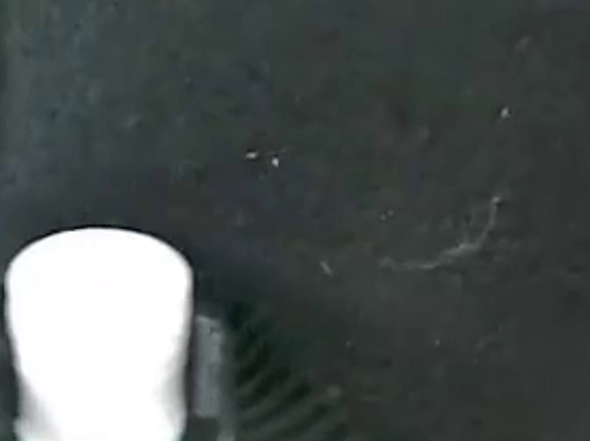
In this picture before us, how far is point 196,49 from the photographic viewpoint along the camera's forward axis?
0.367 ft

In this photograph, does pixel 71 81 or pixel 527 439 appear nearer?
pixel 71 81

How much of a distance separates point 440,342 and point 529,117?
0.033 metres

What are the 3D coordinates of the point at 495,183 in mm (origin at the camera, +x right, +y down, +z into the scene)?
(25, -5, 127)

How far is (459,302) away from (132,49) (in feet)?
0.183

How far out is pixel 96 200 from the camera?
0.118 metres

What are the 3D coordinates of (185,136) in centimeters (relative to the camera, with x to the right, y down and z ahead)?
(-1.3, -1.0, 11.6)

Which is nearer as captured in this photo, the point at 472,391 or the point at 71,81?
the point at 71,81

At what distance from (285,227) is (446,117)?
24 millimetres

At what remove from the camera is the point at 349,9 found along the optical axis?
113 mm

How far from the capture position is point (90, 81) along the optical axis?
111 mm

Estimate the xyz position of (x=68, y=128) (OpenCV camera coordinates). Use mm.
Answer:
(-27, -11, 113)

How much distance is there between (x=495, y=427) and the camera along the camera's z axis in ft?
0.474

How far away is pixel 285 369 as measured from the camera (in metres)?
0.113

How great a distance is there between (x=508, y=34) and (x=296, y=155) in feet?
0.093

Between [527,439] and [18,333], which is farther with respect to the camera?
[527,439]

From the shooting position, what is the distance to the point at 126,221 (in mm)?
120

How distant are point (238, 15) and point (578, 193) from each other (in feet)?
0.164

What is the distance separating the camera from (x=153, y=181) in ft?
0.388

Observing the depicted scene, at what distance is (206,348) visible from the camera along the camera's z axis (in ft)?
0.385
